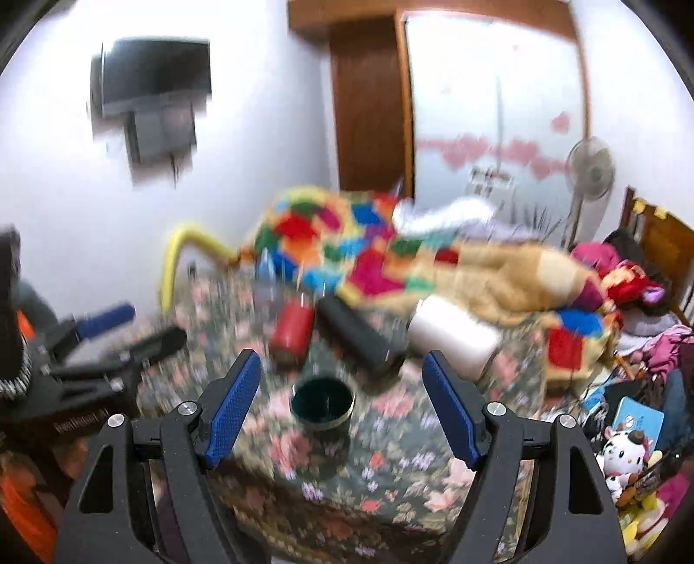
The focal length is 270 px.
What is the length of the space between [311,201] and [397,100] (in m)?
2.004

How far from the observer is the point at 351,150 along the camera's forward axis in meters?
2.685

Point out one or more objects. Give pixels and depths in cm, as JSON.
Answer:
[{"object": "green cup", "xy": [322, 402], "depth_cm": 31.4}, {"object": "black flask", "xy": [360, 341], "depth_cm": 38.6}, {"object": "floral tablecloth", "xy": [390, 468], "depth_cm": 27.1}, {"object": "red flask", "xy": [292, 332], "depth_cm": 42.0}]

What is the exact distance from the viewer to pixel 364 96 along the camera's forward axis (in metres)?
2.292

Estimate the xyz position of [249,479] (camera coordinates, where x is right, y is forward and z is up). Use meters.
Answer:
(-0.156, 0.365, -0.339)

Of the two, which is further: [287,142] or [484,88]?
[287,142]

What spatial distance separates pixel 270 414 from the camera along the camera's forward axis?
1.161ft

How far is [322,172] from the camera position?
8.945ft

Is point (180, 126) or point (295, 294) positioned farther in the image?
point (180, 126)

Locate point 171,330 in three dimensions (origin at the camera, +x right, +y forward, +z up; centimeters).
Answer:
(-10.1, 13.9, -2.6)

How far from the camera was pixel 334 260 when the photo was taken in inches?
36.67

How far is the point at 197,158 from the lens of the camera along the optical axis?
1308 mm

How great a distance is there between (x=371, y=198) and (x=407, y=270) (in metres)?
0.579

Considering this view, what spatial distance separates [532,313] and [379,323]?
39.5 centimetres

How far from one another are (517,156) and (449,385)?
2.231 m

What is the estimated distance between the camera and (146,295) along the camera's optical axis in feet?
3.851

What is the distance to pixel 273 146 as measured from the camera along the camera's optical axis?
1939 millimetres

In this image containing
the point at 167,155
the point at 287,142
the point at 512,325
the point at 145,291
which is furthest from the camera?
the point at 287,142
